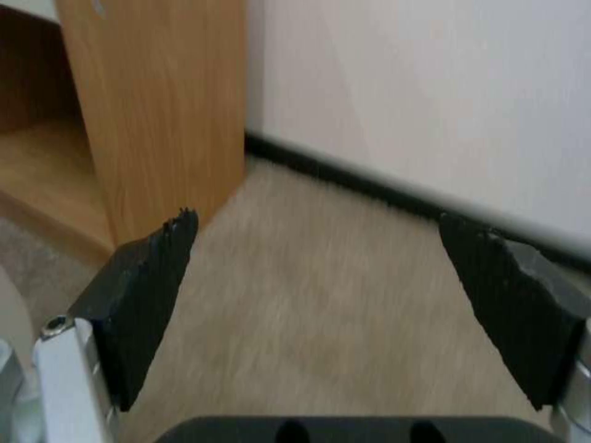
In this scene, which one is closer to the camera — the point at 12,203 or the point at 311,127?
the point at 12,203

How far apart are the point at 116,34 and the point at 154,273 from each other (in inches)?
12.71

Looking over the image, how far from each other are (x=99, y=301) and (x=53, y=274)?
47.9cm

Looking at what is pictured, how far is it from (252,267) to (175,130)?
199mm

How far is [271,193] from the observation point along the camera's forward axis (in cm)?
64.3

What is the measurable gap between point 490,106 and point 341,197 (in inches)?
11.80

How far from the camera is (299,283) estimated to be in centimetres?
48.8

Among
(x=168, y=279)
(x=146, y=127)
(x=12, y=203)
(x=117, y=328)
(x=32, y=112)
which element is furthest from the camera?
(x=32, y=112)

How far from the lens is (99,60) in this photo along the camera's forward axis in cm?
31.1

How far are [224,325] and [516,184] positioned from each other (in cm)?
54.4

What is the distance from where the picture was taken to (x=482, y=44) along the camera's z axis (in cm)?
48.6

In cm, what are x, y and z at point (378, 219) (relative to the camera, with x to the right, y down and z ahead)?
(17.1, -0.5, 62.5)

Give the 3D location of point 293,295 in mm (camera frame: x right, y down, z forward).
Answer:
(-5, 85, 472)

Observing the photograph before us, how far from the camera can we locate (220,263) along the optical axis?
500 millimetres

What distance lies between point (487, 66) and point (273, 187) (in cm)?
42.7

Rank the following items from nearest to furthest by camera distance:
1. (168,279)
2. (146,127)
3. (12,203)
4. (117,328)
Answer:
(117,328) → (168,279) → (146,127) → (12,203)

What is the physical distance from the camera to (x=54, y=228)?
44.0cm

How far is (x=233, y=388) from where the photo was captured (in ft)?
1.202

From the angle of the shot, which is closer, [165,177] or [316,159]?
[165,177]

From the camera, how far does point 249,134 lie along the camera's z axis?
27.77 inches

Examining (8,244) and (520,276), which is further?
(8,244)

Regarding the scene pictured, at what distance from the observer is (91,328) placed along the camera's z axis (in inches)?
2.71

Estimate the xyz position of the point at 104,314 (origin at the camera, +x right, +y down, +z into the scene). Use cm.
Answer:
(-4.5, 1.6, 7.0)
